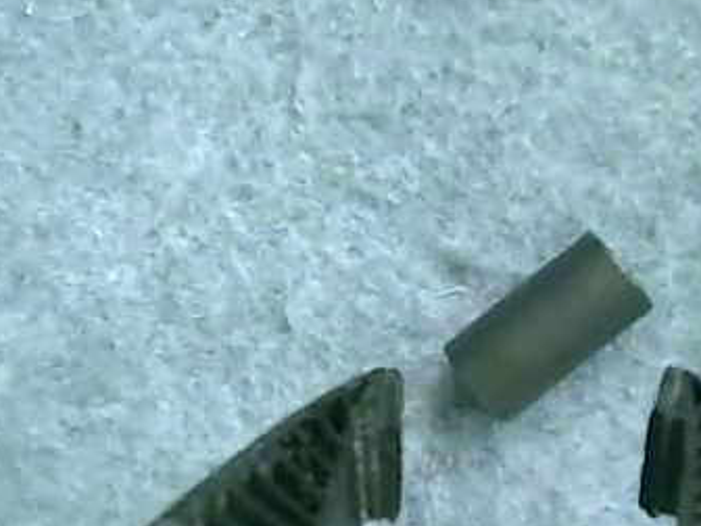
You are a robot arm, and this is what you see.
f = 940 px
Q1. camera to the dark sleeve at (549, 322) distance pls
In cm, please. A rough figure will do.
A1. 16 centimeters

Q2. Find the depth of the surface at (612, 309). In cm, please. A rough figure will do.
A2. 15 centimeters

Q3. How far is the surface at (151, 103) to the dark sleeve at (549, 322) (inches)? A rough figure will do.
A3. 4 inches

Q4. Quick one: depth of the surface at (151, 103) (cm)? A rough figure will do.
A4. 20 centimeters

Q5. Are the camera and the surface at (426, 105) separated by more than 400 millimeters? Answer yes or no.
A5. No

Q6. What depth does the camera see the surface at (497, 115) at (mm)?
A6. 180 millimeters

